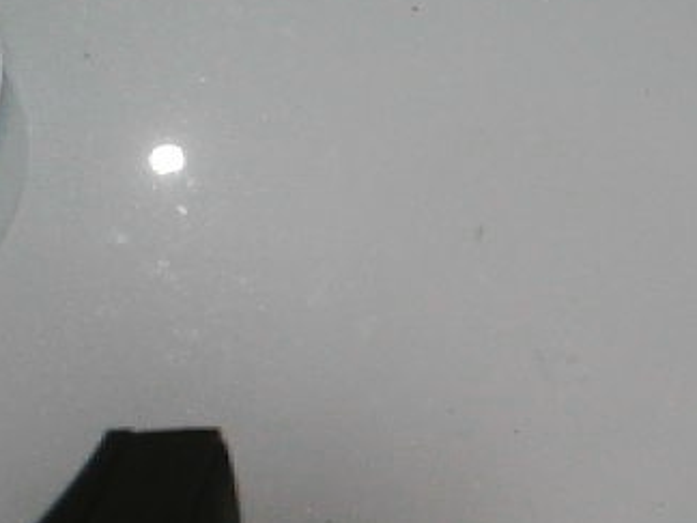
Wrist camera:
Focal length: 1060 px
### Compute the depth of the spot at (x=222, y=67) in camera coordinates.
about 45.1 cm

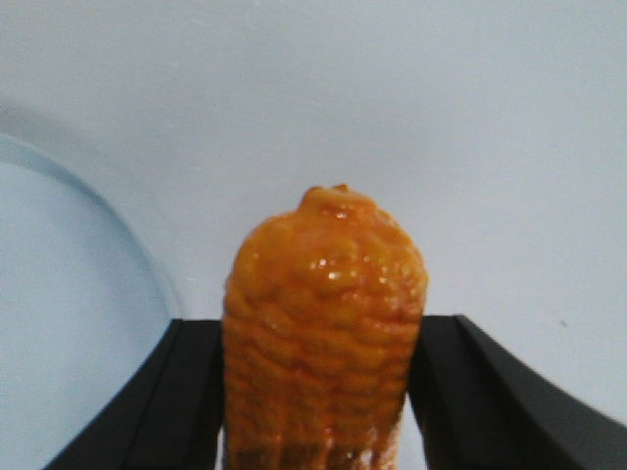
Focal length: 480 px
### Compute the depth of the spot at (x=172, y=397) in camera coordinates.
about 8.6 cm

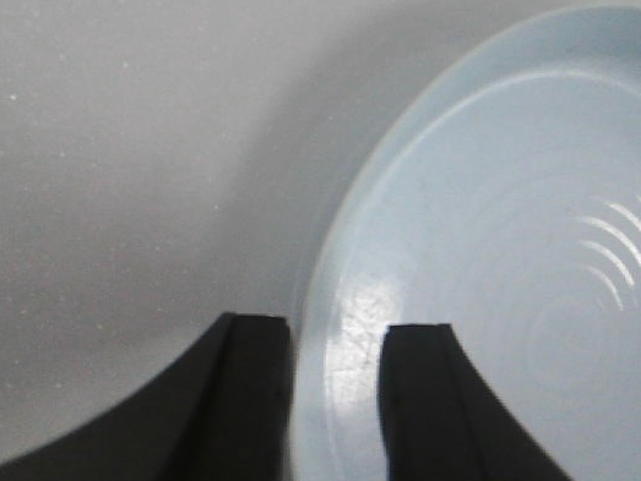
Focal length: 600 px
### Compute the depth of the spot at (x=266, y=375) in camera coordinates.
about 9.5 cm

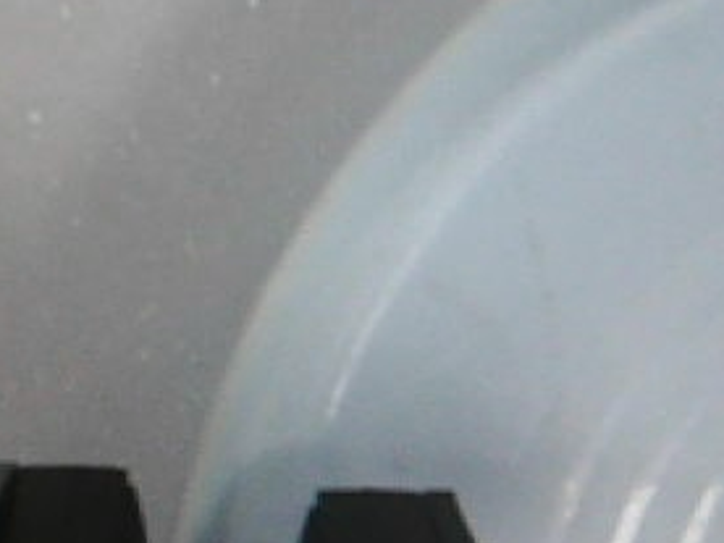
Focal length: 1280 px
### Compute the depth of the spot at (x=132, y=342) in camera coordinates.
about 12.3 cm

